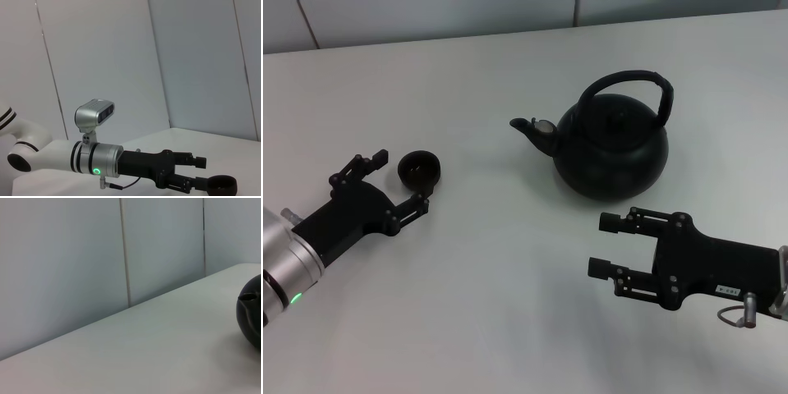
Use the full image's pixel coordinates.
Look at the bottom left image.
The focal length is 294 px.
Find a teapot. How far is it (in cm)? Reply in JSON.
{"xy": [256, 315], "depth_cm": 27.6}
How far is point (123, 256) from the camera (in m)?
0.558
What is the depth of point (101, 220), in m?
0.506
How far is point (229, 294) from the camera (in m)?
0.562
